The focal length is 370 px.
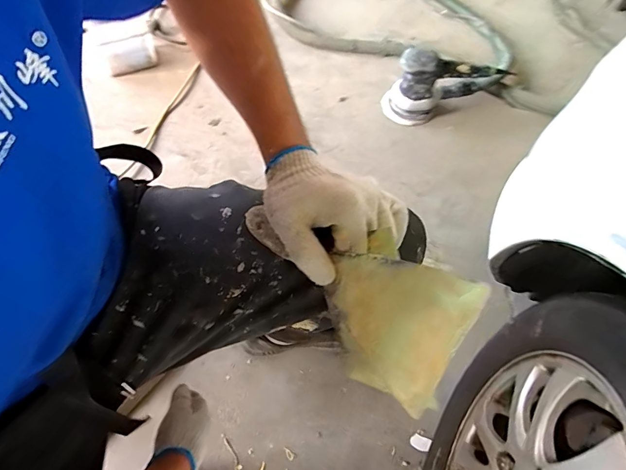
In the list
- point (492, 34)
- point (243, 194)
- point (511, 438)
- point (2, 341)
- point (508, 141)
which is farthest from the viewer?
point (492, 34)

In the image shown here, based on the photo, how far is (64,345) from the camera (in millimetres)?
301

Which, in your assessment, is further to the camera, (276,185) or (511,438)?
(511,438)

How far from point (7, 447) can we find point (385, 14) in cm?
148.9

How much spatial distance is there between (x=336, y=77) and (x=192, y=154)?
0.51 m

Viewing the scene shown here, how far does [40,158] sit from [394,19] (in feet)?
4.52

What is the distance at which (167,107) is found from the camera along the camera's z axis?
1.04 metres

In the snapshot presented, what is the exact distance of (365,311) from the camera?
0.28 metres

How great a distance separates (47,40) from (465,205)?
0.96 metres

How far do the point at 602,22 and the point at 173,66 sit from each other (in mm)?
1565

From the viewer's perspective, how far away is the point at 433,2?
1342 mm

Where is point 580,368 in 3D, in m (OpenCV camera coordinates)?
(0.323, 0.162, 0.470)

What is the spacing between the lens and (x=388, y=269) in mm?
264

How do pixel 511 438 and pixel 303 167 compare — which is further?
pixel 511 438

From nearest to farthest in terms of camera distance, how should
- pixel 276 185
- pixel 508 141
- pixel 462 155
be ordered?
pixel 276 185 < pixel 462 155 < pixel 508 141

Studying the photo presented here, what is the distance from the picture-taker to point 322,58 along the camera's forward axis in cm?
118.8

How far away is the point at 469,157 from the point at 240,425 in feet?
2.77

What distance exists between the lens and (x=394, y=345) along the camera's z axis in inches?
10.65

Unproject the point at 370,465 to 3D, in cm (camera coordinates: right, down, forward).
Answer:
(10.5, 42.7, 69.5)

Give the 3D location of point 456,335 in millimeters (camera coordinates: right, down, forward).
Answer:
(90, 63, 239)

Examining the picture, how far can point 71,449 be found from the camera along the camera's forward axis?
13.21 inches

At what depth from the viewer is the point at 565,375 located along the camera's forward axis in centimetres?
48.2

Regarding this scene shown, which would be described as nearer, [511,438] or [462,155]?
[511,438]
